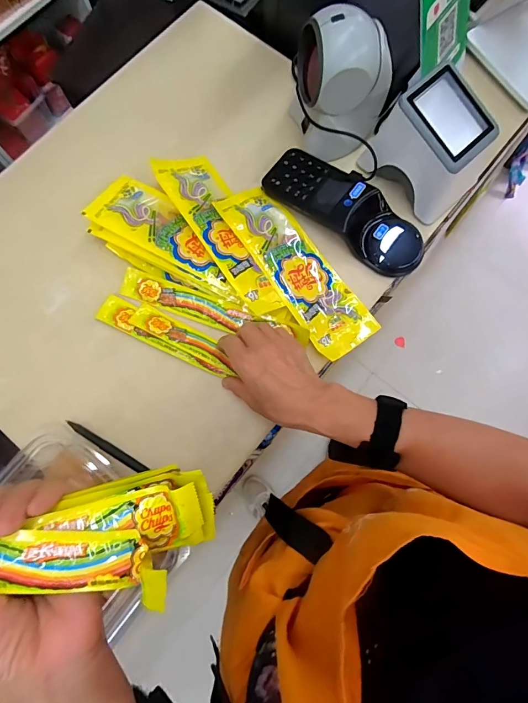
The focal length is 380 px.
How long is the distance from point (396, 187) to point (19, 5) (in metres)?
1.212

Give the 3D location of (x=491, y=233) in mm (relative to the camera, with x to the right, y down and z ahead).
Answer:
(896, -467, 1497)

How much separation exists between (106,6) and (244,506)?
1524 mm

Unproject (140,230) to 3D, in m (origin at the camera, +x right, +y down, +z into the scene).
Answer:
(-0.146, -0.142, 0.446)

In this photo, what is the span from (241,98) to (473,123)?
0.320 m

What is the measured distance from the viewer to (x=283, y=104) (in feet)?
1.760

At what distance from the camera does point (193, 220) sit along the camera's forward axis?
0.451 meters

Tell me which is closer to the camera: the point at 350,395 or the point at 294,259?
the point at 350,395

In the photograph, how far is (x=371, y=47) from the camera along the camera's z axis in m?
0.400

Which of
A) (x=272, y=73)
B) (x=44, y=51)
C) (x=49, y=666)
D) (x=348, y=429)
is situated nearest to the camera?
(x=49, y=666)

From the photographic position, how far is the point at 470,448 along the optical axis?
0.309m

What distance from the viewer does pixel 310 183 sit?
0.475 m

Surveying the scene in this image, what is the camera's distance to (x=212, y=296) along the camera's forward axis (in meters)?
0.455

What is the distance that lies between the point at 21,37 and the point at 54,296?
1264 mm

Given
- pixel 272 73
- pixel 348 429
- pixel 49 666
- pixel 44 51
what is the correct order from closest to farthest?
pixel 49 666
pixel 348 429
pixel 272 73
pixel 44 51

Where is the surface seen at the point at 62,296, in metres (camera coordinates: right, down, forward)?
(-0.250, -0.068, 0.471)

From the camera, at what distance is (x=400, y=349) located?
133.0 centimetres

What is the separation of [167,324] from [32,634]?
0.309 m

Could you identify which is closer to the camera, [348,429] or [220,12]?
[348,429]

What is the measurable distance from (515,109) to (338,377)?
0.862m

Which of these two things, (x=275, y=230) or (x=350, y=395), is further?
(x=275, y=230)

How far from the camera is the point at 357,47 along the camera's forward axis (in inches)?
15.65

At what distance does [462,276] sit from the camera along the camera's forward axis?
1406 millimetres
